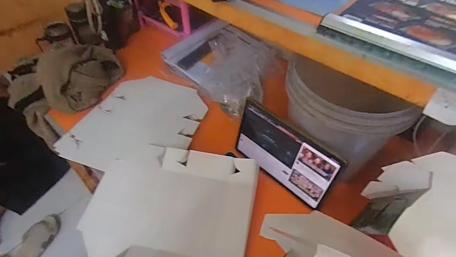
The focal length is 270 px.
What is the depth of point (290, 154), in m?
0.608
